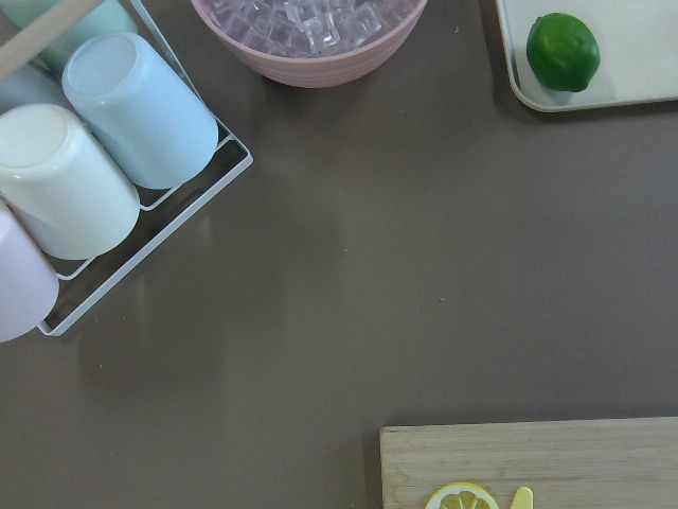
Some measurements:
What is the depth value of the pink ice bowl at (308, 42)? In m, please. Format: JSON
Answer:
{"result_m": 0.387}
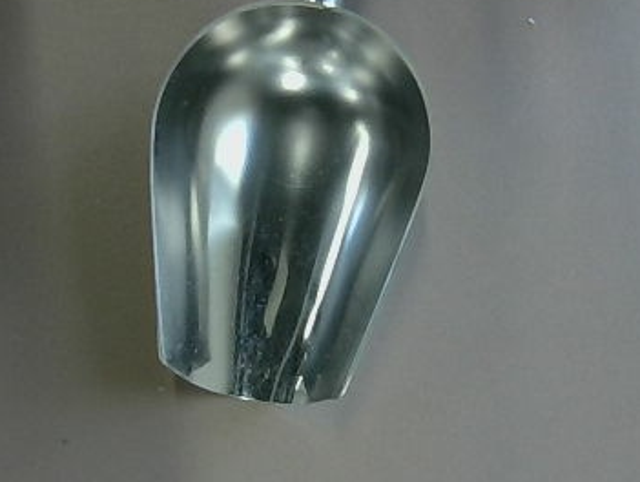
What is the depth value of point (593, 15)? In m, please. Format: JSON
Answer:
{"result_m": 0.333}
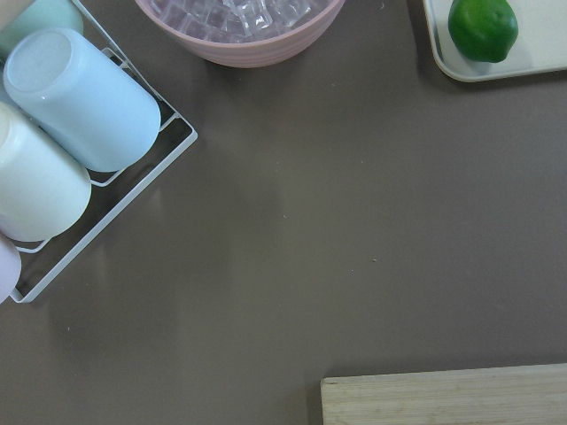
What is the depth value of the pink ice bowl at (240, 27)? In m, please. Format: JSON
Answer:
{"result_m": 0.343}
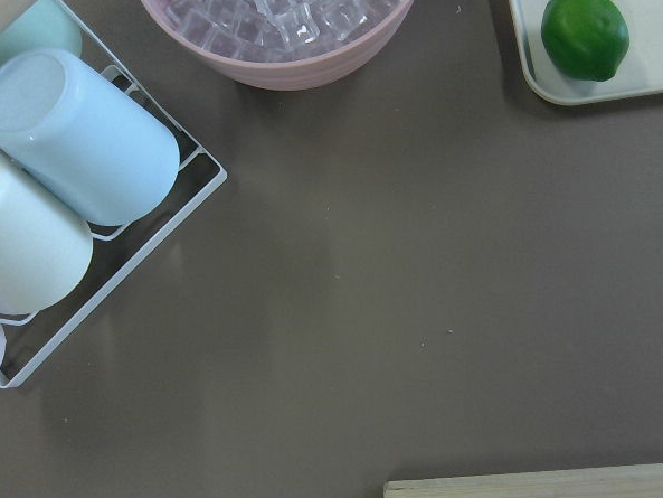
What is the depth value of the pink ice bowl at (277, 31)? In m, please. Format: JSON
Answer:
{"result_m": 0.349}
